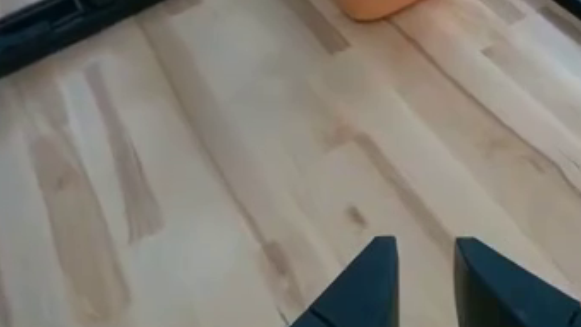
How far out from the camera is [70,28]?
63.3 cm

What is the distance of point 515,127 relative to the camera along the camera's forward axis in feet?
1.415

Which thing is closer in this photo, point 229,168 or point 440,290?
point 440,290

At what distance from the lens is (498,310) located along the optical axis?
7.7 centimetres

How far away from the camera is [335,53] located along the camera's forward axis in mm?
533

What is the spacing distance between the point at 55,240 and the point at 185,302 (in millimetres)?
137

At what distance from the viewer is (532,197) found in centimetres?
39.3

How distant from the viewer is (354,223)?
0.422 metres

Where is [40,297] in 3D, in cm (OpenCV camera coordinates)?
(-18.8, 10.2, 46.1)

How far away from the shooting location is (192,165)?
0.498m

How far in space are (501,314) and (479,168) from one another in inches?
14.31

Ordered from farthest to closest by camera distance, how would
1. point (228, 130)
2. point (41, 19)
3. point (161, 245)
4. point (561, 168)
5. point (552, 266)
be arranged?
point (41, 19)
point (228, 130)
point (161, 245)
point (561, 168)
point (552, 266)

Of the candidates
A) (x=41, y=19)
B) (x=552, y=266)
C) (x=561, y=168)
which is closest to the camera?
(x=552, y=266)

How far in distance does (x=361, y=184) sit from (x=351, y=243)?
5.3cm

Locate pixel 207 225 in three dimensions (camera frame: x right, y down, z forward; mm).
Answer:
(-63, 49, 458)

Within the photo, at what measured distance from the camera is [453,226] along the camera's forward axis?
397mm

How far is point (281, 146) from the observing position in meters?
0.484

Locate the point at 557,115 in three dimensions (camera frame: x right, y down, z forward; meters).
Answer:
(0.218, -0.039, 0.426)

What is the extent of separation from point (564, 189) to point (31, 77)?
0.535 m

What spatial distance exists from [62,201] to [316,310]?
1.580ft

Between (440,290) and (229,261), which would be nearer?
(440,290)

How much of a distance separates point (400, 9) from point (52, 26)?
1.206 ft

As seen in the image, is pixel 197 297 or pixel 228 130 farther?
pixel 228 130
